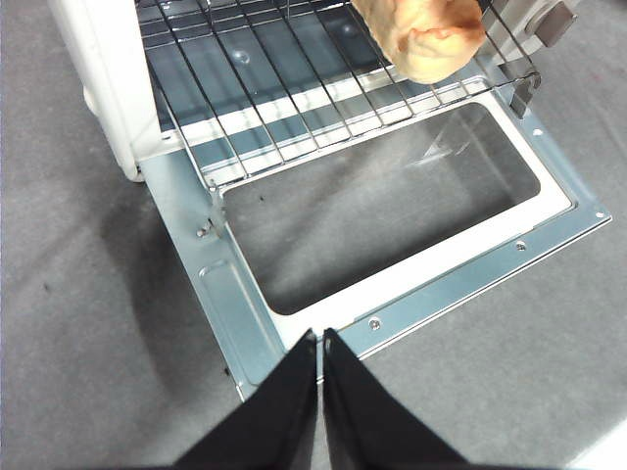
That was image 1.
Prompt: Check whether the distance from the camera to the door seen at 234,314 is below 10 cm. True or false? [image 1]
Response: false

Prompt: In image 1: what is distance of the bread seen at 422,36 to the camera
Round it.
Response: 26 cm

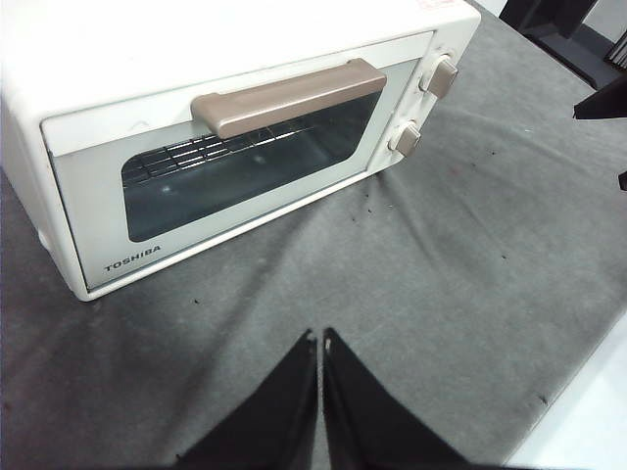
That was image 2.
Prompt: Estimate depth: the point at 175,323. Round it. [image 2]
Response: 37 cm

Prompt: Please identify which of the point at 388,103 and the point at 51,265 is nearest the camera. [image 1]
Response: the point at 51,265

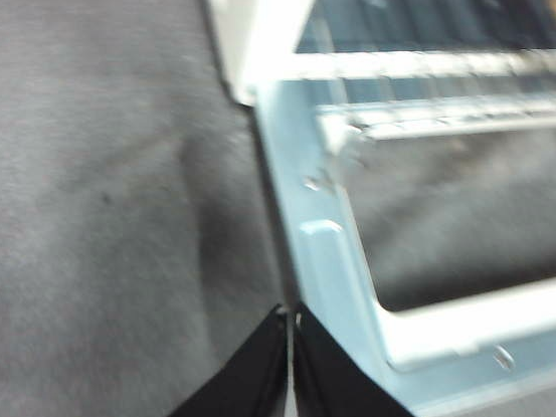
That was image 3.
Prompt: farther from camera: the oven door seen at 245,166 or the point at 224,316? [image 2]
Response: the oven door seen at 245,166

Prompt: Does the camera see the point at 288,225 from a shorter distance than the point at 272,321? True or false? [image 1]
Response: false

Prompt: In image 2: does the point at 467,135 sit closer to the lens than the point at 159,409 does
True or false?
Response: false

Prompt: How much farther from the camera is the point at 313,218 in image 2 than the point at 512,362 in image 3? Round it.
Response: 27 cm

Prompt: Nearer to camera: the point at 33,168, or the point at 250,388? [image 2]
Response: the point at 33,168

